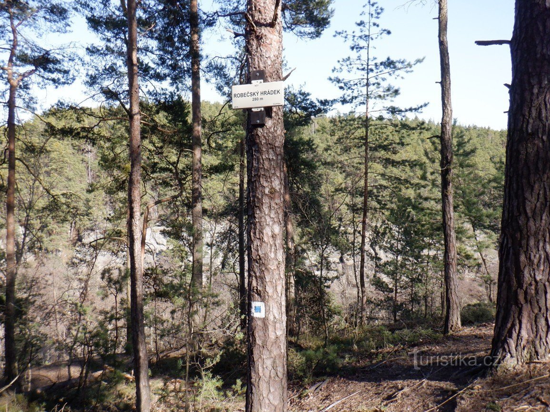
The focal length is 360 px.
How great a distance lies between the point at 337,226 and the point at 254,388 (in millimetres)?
8827

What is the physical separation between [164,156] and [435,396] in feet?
25.7

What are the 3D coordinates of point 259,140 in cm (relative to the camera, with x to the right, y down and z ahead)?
(-14, -58, 323)

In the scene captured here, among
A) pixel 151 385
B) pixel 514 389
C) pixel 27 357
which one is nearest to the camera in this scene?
pixel 514 389

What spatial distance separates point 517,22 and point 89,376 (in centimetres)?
1039

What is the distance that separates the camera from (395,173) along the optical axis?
1440cm

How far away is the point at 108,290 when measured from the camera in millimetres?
11500

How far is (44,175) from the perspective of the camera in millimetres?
20719

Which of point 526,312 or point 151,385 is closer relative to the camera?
point 526,312

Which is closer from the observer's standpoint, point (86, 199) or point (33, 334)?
point (33, 334)

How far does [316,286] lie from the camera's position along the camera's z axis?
8.87m

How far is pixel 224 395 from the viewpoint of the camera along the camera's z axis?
634cm

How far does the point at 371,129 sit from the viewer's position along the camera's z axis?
12984 mm

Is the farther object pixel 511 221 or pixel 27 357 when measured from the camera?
pixel 27 357

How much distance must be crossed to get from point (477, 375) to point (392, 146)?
1059 centimetres

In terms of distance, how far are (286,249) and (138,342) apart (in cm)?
356

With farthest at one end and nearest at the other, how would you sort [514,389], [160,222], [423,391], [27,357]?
[160,222]
[27,357]
[423,391]
[514,389]

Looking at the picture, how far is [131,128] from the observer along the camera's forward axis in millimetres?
7121

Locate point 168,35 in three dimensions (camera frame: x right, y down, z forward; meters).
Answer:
(-2.48, -3.98, 8.46)

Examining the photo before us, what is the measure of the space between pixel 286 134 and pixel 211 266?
5.06 metres

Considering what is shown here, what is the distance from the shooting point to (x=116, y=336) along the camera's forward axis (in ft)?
27.2

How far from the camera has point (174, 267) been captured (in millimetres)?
9727

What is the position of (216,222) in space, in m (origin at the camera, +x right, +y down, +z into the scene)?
(-1.40, 0.39, 8.64)
